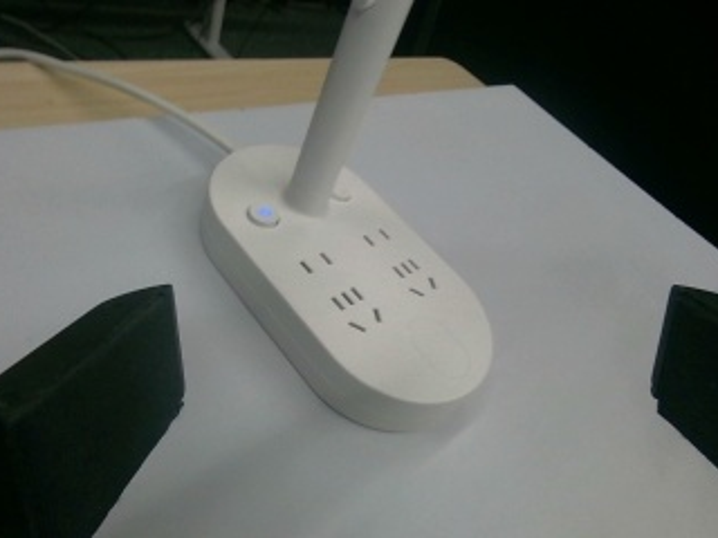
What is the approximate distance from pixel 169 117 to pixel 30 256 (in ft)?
0.444

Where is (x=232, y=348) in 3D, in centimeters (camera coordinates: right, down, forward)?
(-5.8, 3.7, 22.5)

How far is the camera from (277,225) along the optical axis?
0.795 feet

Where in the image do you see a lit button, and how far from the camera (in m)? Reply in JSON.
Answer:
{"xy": [263, 211], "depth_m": 0.242}

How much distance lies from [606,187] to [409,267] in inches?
13.54

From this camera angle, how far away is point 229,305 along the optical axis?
24.0cm

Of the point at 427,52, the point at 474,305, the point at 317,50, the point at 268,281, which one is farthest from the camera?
the point at 317,50

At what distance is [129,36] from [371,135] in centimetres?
155.1

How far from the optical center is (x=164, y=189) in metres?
0.274

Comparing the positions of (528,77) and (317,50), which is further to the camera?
(317,50)

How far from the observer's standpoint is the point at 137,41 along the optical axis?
1586 millimetres

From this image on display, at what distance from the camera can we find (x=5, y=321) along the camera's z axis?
19.8cm

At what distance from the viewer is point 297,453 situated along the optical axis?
205mm

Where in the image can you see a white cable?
[111,81]

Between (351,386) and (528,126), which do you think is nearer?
(351,386)

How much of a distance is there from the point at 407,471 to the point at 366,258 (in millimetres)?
103

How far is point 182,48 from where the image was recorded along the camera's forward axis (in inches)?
65.28

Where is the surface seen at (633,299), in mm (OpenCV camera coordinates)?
(218, 24, 378)

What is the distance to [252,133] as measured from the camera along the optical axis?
33.8 centimetres
